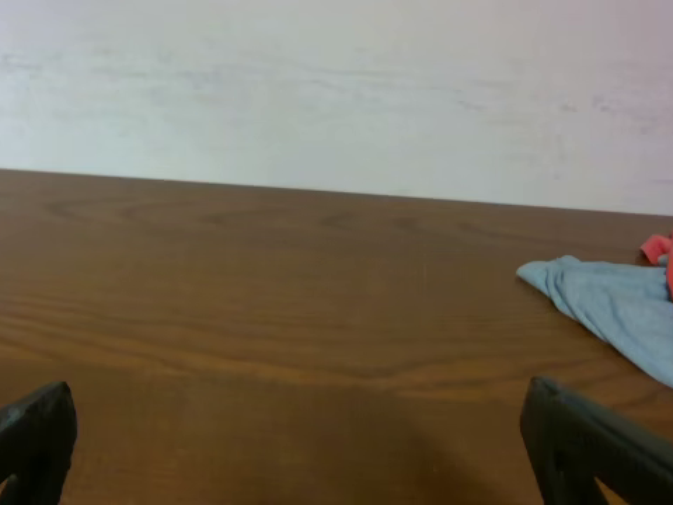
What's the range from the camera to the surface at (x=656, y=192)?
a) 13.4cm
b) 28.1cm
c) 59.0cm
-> c)
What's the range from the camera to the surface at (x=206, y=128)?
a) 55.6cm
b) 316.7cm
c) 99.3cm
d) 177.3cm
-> a)
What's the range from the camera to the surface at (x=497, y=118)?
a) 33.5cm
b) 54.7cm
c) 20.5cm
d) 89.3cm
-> b)
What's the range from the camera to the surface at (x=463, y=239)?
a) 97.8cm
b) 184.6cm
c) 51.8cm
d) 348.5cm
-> c)
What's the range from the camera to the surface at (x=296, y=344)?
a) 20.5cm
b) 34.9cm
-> b)
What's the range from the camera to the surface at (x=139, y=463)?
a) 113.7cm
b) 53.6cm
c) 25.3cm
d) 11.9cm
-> c)
